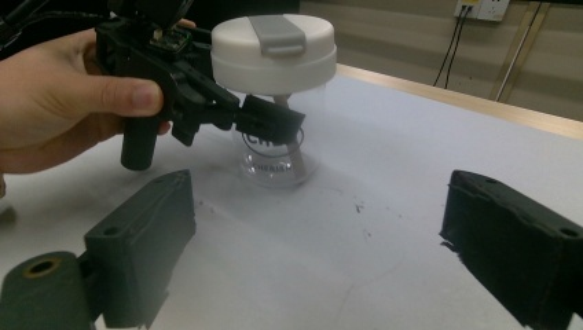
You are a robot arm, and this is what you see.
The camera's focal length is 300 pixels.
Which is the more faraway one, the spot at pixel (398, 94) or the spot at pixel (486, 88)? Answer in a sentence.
Of the two, the spot at pixel (398, 94) and the spot at pixel (486, 88), the farther is the spot at pixel (486, 88).
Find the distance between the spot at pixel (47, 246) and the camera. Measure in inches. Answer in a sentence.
The spot at pixel (47, 246) has a depth from the camera of 7.6 inches.
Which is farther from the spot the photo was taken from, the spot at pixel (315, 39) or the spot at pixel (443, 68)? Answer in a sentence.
Between the spot at pixel (315, 39) and the spot at pixel (443, 68), the one lying at greater depth is the spot at pixel (443, 68).
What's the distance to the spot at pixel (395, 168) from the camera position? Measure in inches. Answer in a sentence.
In camera coordinates, the spot at pixel (395, 168) has a depth of 10.1 inches.
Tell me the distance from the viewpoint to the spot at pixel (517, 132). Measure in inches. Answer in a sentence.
By my estimate, the spot at pixel (517, 132) is 11.9 inches from the camera.
